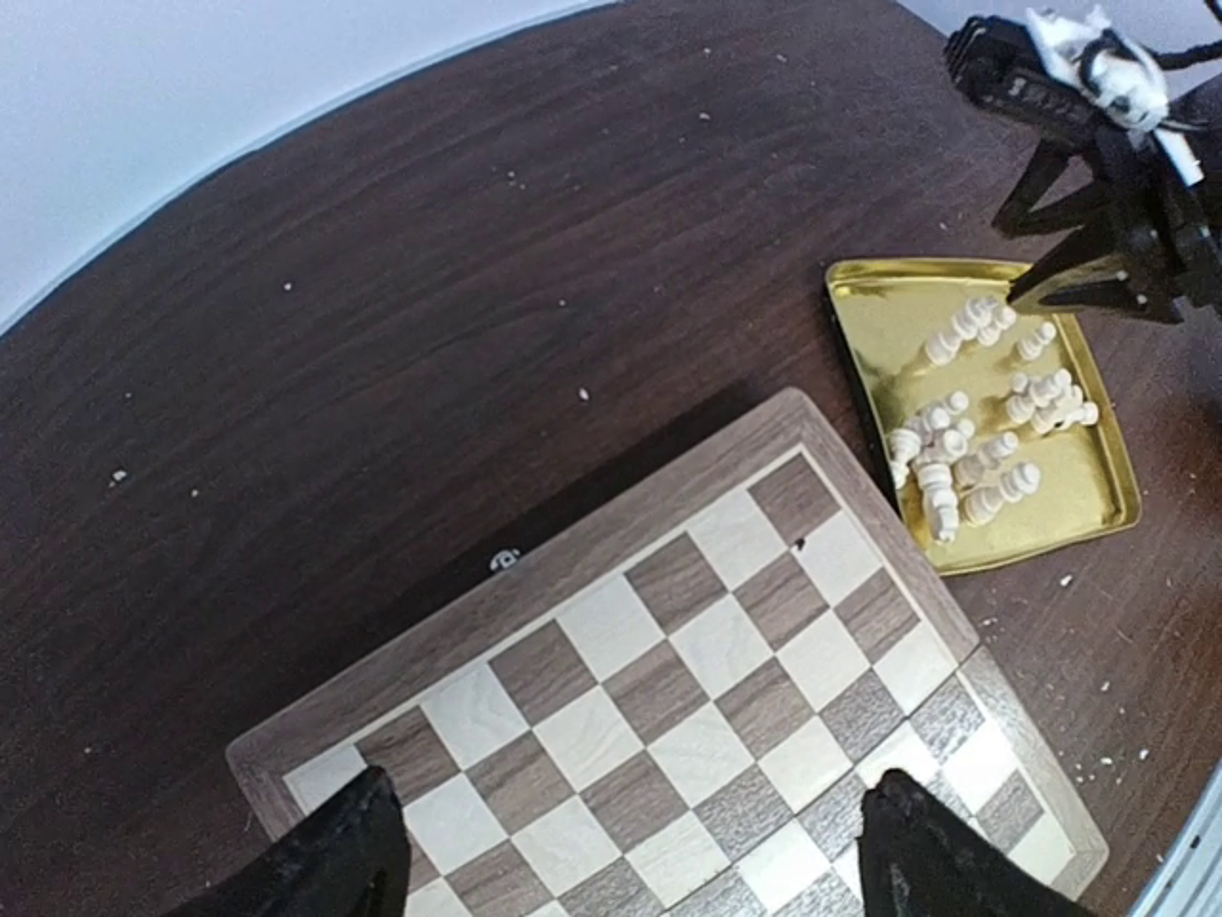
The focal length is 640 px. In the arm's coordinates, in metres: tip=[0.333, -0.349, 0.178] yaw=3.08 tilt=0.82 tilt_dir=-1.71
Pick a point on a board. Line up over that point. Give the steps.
Board: pixel (652, 721)
Spot straight below the gripper: (603, 766)
Error right in the image ≈ 0.018 m
Error up in the image ≈ 0.017 m
Image right, in the arm's axes = (cos(yaw), sin(yaw)) = (cos(3.08), sin(3.08)) = (-0.998, 0.062)
Image up, in the arm's axes = (-sin(yaw), cos(yaw)) = (-0.062, -0.998)
Move = error right × image right + error up × image up = 0.018 × (-0.998, 0.062) + 0.017 × (-0.062, -0.998) = (-0.019, -0.016) m
Goal = tip + move = (0.333, -0.349) + (-0.019, -0.016) = (0.314, -0.365) m
Length of the move = √((-0.019)² + (-0.016)²) = 0.025 m
Lined up before the move (within 0.02 m)? 0.025 ≥ 0.02, so no
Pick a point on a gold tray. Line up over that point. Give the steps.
Gold tray: pixel (898, 300)
Spot straight below the gripper: (603, 766)
Error right in the image ≈ 0.163 m
Error up in the image ≈ 0.235 m
Image right, in the arm's axes = (cos(yaw), sin(yaw)) = (cos(3.08), sin(3.08)) = (-0.998, 0.062)
Image up, in the arm's axes = (-sin(yaw), cos(yaw)) = (-0.062, -0.998)
Move = error right × image right + error up × image up = 0.163 × (-0.998, 0.062) + 0.235 × (-0.062, -0.998) = (-0.177, -0.224) m
Goal = tip + move = (0.333, -0.349) + (-0.177, -0.224) = (0.156, -0.573) m
Length of the move = √((-0.177)² + (-0.224)²) = 0.285 m
Lined up before the move (within 0.02 m)? 0.285 ≥ 0.02, so no
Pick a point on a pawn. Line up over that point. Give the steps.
Pawn: pixel (1033, 344)
Spot straight below the gripper: (603, 766)
Error right in the image ≈ 0.249 m
Error up in the image ≈ 0.212 m
Image right, in the arm's axes = (cos(yaw), sin(yaw)) = (cos(3.08), sin(3.08)) = (-0.998, 0.062)
Image up, in the arm's axes = (-sin(yaw), cos(yaw)) = (-0.062, -0.998)
Move = error right × image right + error up × image up = 0.249 × (-0.998, 0.062) + 0.212 × (-0.062, -0.998) = (-0.262, -0.196) m
Goal = tip + move = (0.333, -0.349) + (-0.262, -0.196) = (0.071, -0.545) m
Length of the move = √((-0.262)² + (-0.196)²) = 0.327 m
Lined up before the move (within 0.02 m)? 0.327 ≥ 0.02, so no
